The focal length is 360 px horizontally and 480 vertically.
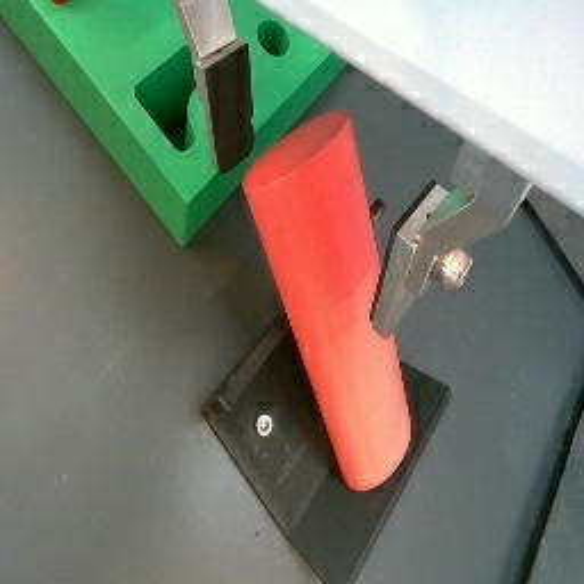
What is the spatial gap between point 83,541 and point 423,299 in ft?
0.844

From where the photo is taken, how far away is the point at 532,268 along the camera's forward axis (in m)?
0.338

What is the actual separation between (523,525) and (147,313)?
0.302m

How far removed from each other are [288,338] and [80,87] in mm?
165

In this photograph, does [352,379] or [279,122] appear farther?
[279,122]

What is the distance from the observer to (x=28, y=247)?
20.4 cm

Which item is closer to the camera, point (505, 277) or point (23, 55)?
point (23, 55)

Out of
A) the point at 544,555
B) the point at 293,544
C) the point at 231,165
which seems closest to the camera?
the point at 231,165

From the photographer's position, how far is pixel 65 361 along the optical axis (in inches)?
7.77

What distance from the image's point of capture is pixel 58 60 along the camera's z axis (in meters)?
0.201

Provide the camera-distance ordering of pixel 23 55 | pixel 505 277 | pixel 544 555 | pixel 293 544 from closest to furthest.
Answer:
pixel 293 544
pixel 23 55
pixel 544 555
pixel 505 277

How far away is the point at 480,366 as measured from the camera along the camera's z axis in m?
0.292

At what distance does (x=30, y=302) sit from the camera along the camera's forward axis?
0.650 feet

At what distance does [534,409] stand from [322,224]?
0.897ft

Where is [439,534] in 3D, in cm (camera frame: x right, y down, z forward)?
(10.8, 12.8, 24.8)

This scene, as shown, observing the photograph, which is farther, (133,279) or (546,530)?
(546,530)

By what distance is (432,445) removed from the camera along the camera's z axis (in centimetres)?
26.2

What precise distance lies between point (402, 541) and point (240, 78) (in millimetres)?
235

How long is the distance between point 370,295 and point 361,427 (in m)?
0.058

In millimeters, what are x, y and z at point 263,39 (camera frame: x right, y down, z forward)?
(-15, -129, 242)

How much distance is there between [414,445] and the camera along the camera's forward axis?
0.216m

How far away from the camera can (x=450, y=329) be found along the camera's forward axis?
0.290 metres

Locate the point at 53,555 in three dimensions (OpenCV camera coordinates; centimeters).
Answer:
(-11.7, 10.0, 17.8)
